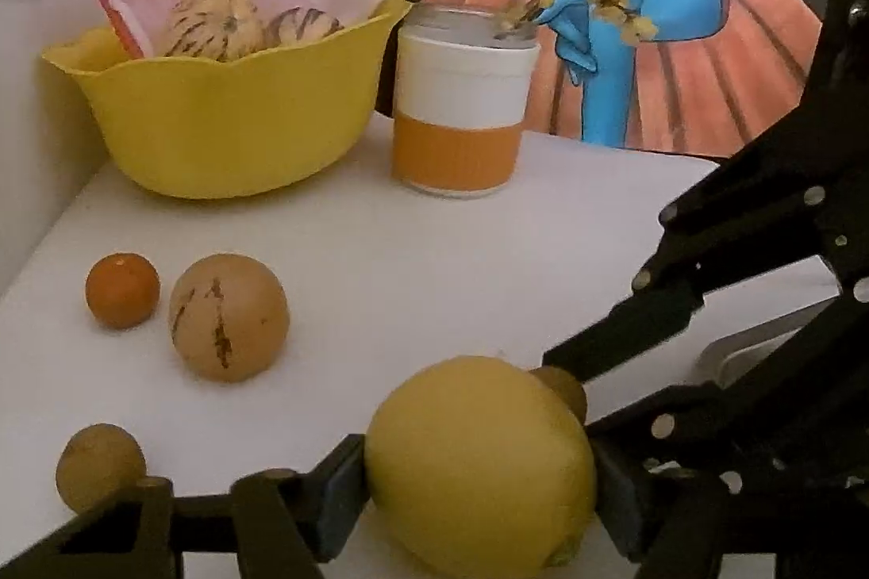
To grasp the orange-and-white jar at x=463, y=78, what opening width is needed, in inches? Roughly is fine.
approx. 3 in

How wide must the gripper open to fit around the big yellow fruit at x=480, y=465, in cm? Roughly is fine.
approx. 5 cm

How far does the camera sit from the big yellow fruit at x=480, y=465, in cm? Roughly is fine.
approx. 12 cm

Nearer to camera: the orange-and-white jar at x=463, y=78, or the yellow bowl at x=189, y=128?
the yellow bowl

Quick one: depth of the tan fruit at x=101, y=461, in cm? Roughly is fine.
approx. 13 cm

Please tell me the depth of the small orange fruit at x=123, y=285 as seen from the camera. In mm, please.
approx. 202 mm

